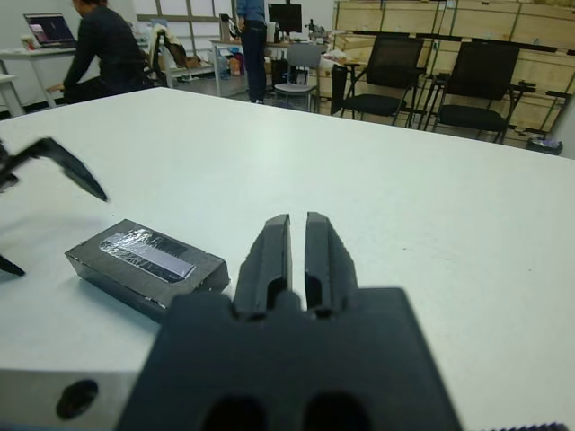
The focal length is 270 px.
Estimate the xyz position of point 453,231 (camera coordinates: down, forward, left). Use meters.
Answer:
(0.001, 0.286, -0.168)

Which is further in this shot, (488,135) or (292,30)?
(292,30)

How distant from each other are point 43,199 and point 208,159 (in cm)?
20.9

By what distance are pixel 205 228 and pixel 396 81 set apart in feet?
8.30

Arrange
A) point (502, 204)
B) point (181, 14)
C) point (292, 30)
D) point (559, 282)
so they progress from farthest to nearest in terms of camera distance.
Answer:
point (181, 14)
point (292, 30)
point (502, 204)
point (559, 282)

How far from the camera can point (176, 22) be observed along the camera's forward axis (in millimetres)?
4389

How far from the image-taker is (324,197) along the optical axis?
0.34 m

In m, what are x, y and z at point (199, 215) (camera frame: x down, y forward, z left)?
(-0.016, 0.296, 0.107)

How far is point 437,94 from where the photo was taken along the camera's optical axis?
2188 mm

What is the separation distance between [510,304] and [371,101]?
7.836ft

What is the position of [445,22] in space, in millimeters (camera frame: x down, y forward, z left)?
(-1727, 2175, -1234)

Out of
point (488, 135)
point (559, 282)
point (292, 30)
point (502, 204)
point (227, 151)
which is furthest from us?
point (292, 30)

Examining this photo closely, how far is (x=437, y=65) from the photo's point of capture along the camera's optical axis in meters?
2.28

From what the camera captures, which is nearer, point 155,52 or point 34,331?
point 34,331

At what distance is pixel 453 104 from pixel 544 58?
0.66 meters

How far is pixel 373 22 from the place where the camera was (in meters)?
2.63

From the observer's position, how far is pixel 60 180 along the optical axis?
0.35 metres

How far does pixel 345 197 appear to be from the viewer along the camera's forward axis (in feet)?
1.11

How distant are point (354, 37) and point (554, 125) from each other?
6.413ft

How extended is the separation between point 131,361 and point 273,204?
0.20 metres

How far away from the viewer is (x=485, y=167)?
1.382ft

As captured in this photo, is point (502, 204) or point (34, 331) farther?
point (502, 204)

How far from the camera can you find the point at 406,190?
355 millimetres
